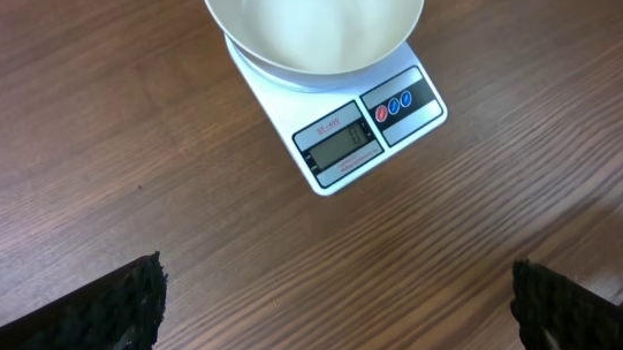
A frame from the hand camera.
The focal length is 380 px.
How much more forward travel do the fingers need to be level with the white scale at x=347, y=126 in millimetres? 241
